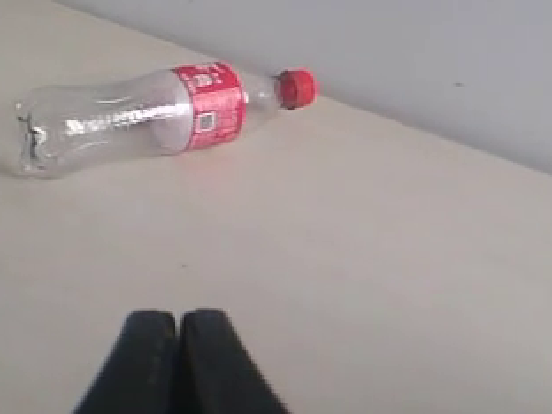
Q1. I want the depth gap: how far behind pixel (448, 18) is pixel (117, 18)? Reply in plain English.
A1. The extra depth of pixel (117, 18) over pixel (448, 18) is 12.6 centimetres.

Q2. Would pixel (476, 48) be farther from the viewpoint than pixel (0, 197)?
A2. Yes

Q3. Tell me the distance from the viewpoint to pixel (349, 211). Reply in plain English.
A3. The photo places pixel (349, 211) at a depth of 62.3 centimetres.

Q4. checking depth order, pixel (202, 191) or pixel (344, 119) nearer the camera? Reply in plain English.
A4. Depth-wise, of pixel (202, 191) and pixel (344, 119), the nearer is pixel (202, 191).

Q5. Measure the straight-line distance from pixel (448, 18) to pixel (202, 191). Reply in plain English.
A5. Between pixel (448, 18) and pixel (202, 191), the distance is 24.9 centimetres.

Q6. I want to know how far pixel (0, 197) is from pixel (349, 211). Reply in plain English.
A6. As the crow flies, pixel (0, 197) to pixel (349, 211) is 24.0 centimetres.

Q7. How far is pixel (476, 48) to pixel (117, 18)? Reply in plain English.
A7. The distance from pixel (476, 48) to pixel (117, 18) is 33.7 centimetres.

